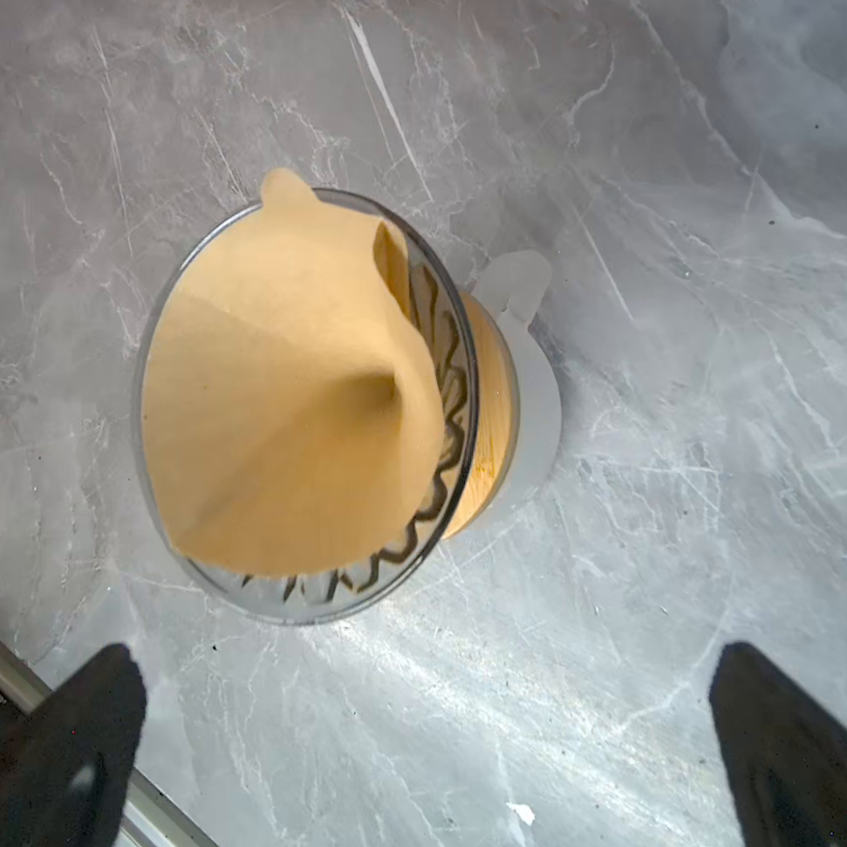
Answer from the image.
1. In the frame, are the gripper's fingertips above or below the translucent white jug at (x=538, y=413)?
Below.
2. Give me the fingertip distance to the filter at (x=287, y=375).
128 mm.
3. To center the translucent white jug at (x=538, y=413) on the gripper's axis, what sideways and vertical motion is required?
51 mm right / 64 mm down.
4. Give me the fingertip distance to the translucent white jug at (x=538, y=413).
185 mm.
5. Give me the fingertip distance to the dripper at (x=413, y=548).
49 mm.
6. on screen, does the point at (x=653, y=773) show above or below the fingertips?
Below.
